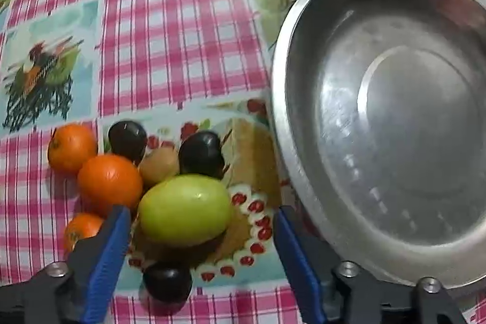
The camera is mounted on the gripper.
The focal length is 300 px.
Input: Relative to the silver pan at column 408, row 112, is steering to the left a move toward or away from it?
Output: away from
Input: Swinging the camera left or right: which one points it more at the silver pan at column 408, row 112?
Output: right
